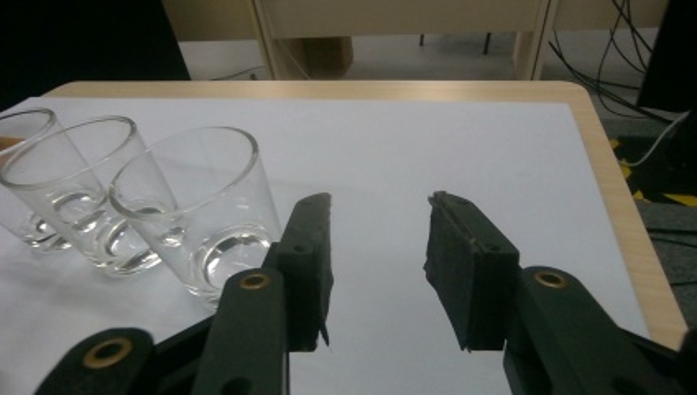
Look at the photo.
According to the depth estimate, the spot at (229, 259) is 182 mm from the camera.
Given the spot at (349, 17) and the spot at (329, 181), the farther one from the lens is the spot at (349, 17).
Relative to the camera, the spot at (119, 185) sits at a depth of 177 mm.
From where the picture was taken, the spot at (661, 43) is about 1070 mm away.
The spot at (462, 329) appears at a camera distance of 80 mm.
